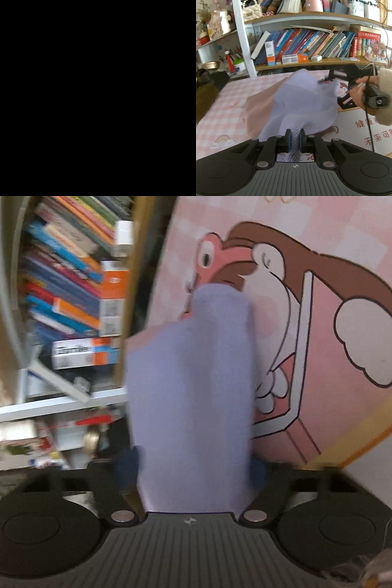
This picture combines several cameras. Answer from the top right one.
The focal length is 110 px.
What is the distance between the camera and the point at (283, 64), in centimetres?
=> 61.9 cm.
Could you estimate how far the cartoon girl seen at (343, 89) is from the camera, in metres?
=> 0.436 m.
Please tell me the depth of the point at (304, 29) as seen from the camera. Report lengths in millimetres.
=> 552 mm.
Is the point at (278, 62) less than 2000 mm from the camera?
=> Yes.
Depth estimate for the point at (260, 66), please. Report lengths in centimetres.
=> 64.0 cm.
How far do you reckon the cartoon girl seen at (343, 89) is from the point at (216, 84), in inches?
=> 26.1 in.
